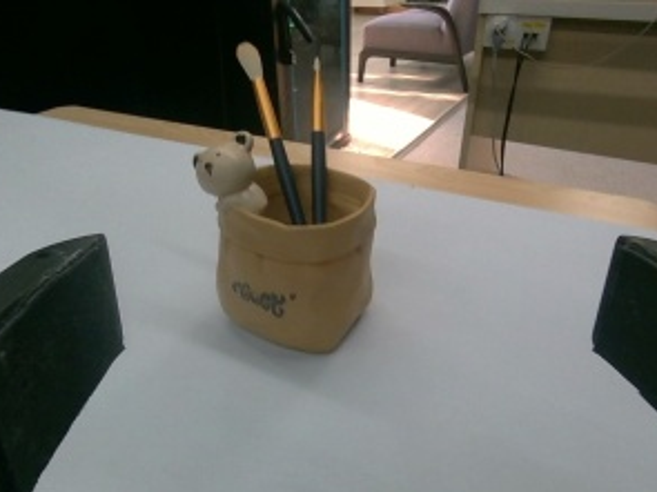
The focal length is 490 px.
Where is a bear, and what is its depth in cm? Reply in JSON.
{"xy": [226, 168], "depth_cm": 21.8}
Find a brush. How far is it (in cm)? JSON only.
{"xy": [248, 54], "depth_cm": 26.2}
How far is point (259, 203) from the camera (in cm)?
23.0
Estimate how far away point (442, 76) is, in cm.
359.1
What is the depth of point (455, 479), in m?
0.192
